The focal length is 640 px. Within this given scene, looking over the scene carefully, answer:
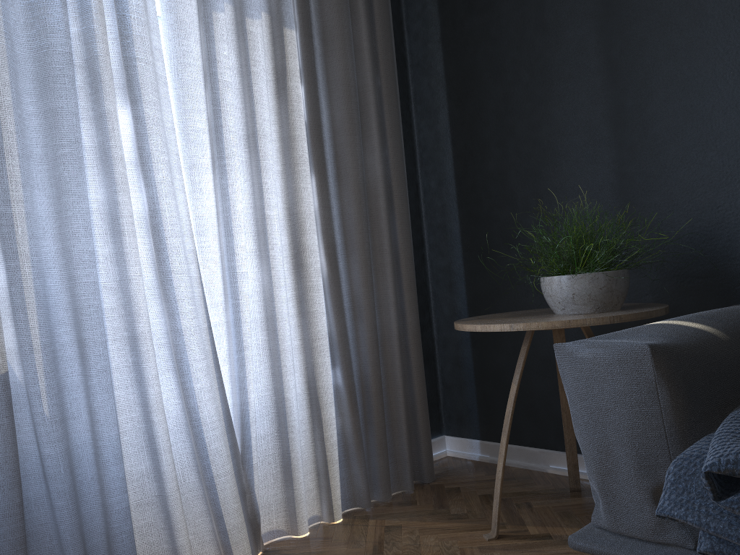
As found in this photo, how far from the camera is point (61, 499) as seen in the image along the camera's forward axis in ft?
4.85

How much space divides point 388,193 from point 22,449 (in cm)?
143

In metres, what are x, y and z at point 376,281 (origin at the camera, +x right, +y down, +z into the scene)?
(0.02, -0.02, 2.27)

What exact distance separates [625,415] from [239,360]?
3.53ft

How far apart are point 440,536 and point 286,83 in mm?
1453

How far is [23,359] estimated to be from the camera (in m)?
1.46

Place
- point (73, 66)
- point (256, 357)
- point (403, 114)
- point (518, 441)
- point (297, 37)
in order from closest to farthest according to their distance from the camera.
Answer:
point (73, 66) < point (256, 357) < point (297, 37) < point (518, 441) < point (403, 114)

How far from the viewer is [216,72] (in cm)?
185

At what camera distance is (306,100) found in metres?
2.08

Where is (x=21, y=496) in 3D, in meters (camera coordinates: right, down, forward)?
(-0.78, 0.47, 1.43)

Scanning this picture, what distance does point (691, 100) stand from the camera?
1.90 meters

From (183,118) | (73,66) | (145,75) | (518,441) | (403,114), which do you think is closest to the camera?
(73,66)

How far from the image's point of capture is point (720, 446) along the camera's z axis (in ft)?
3.31

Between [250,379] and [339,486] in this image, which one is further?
[339,486]

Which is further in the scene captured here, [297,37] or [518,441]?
[518,441]

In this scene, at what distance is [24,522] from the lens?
143 centimetres

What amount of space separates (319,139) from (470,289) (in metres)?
0.89

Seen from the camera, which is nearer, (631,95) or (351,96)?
(631,95)

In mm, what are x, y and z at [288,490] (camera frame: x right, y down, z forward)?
(-247, 616, 1949)

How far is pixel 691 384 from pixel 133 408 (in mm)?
1279

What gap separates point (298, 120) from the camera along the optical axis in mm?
2038

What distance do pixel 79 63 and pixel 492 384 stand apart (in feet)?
5.85

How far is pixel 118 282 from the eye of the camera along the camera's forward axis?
1619 mm
